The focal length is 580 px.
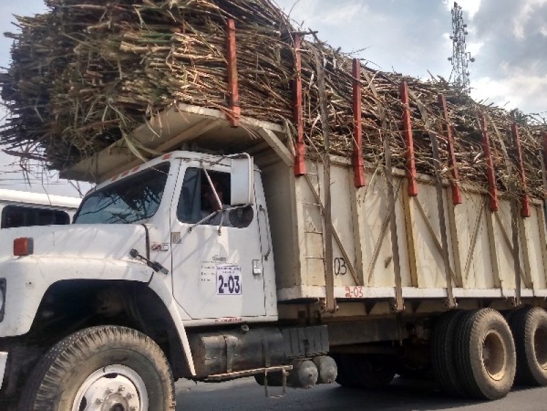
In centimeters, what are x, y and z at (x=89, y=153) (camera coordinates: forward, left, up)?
(587, 187, 52)

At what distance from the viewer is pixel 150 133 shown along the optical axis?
520 cm

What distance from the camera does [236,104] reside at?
5262 millimetres

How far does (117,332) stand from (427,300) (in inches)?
159

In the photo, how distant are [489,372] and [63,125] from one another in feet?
18.4

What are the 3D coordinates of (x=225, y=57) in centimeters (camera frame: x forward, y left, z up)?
(538, 45, 137)

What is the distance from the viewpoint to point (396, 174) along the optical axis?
6629 millimetres

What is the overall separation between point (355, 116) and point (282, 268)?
194 cm

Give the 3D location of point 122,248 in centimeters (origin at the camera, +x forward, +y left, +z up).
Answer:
(446, 116, -33)

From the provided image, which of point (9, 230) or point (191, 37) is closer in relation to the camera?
point (9, 230)

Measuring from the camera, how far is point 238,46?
5.55m

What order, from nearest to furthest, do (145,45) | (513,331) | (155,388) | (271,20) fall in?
(155,388), (145,45), (271,20), (513,331)

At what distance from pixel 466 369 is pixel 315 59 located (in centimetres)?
392

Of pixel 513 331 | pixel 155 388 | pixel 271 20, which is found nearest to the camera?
pixel 155 388

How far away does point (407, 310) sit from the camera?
22.3ft

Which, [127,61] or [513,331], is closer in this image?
[127,61]

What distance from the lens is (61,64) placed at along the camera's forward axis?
5.43 m

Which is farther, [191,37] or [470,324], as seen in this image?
[470,324]

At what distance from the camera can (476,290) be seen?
7234 millimetres

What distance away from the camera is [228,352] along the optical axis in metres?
4.84

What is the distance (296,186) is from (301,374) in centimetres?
177

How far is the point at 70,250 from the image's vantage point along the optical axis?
14.0ft

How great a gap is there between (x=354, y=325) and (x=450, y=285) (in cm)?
128
